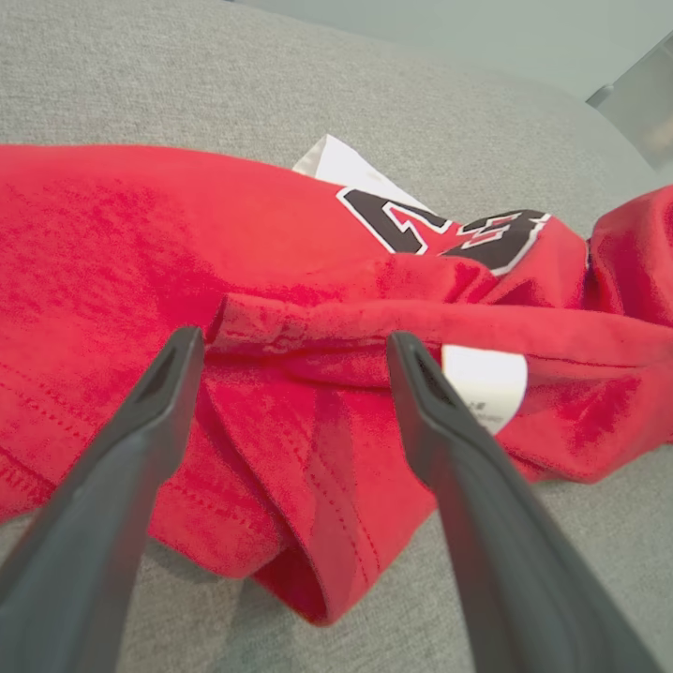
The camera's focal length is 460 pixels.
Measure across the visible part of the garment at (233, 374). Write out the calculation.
Physical span ~ 12.7 cm
Edge pixels: (207, 568), (263, 163)
Span in pixels = sqrt((263 - 207)**2 + (568 - 163)**2) = 409 px
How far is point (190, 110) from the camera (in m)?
0.203
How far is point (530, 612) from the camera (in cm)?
5.4
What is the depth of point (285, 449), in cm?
11.6
